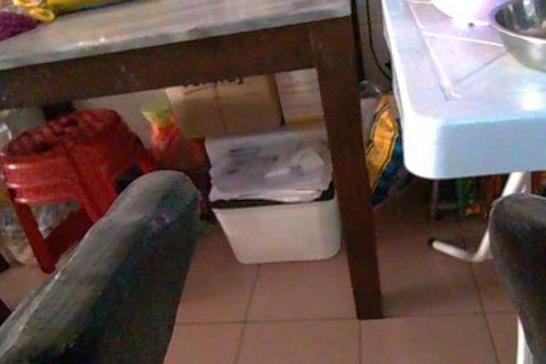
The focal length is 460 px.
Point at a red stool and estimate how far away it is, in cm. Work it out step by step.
Position in the image: (70, 158)
Endpoints: (19, 219), (119, 118)
Size in pixels = √((119 - 19)² + (219 - 118)²) = 142 px
Real size ≈ 33.2 cm
Distance = focal length · real size / size in pixels = 460 · 33.2 / 142 = 107.5 cm
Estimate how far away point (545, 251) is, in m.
0.082
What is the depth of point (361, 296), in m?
1.005
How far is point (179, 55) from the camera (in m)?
0.696
